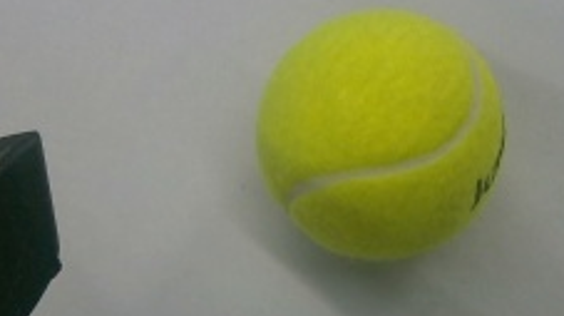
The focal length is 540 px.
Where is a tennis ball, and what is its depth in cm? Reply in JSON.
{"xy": [381, 113], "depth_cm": 11.7}
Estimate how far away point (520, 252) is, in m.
0.161
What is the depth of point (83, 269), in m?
0.185
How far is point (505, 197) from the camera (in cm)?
16.9
